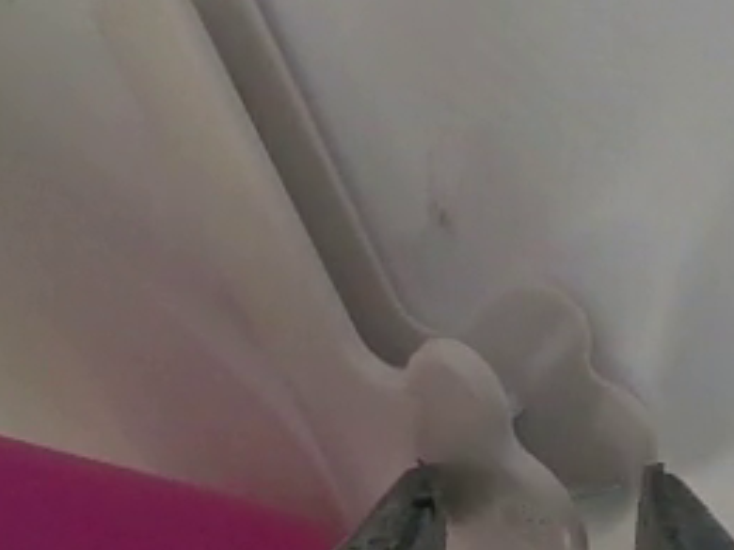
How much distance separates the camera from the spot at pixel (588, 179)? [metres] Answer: 0.139
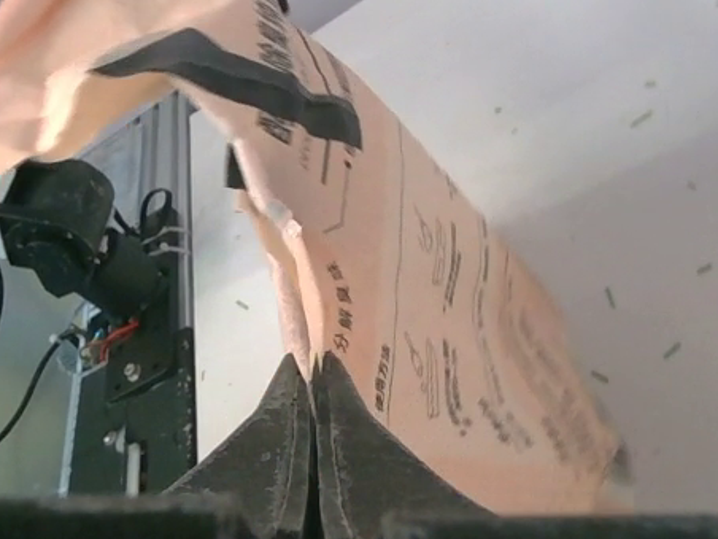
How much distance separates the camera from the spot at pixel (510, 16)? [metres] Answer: 0.557
